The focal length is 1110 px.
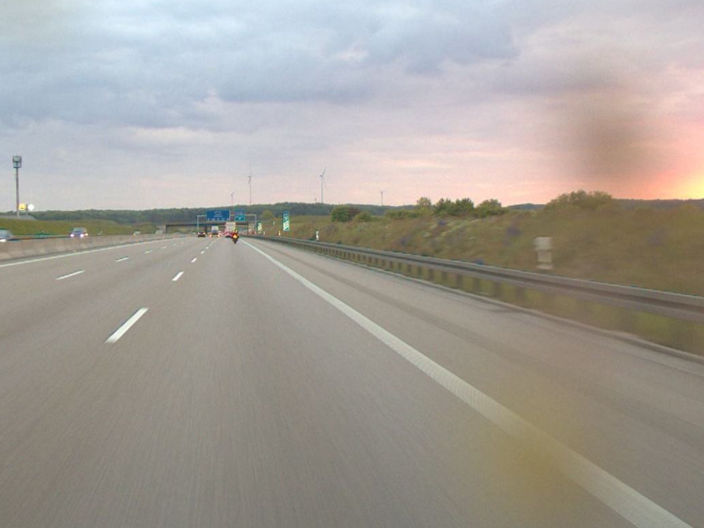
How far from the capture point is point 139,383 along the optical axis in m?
10.9

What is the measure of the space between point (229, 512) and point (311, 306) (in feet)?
51.8

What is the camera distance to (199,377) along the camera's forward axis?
1125 centimetres

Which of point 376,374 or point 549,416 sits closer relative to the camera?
point 549,416

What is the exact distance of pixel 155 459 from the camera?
288 inches

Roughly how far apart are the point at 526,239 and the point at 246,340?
20.4 metres

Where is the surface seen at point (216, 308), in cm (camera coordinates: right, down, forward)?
(-259, 82, 2107)

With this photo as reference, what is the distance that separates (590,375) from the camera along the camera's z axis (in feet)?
39.6

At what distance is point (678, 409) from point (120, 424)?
4812mm

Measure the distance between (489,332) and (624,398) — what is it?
6.44 meters

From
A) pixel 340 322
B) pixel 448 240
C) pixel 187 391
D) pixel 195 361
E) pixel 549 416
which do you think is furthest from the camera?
pixel 448 240

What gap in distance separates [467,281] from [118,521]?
24023 mm

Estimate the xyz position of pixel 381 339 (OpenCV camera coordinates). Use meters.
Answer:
(0.40, 1.00, 15.65)

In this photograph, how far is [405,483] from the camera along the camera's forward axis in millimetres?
6744

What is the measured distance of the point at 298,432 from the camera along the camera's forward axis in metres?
8.38

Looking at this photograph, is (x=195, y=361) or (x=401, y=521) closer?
(x=401, y=521)

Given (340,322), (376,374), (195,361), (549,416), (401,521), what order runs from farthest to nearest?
(340,322) > (195,361) > (376,374) > (549,416) > (401,521)

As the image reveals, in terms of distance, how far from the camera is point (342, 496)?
251 inches

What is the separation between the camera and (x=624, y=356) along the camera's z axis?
45.6ft

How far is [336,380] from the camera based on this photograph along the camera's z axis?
37.2 ft

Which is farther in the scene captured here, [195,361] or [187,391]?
[195,361]

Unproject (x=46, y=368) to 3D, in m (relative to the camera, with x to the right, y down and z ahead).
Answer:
(-3.33, 1.10, 11.90)

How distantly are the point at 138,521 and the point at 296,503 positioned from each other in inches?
36.7
